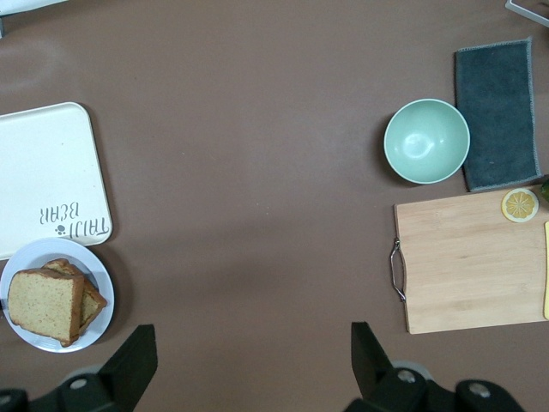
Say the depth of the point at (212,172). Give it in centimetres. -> Approximately 60.2 cm.
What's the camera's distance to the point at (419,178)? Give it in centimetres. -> Approximately 54.6 cm.
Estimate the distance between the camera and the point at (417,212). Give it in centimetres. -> Approximately 57.6 cm.
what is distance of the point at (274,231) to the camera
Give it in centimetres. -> Approximately 60.4 cm.
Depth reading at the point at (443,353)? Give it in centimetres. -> Approximately 60.0 cm.
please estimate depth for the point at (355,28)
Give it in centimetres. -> Approximately 56.6 cm.
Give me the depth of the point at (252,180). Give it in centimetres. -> Approximately 59.9 cm.
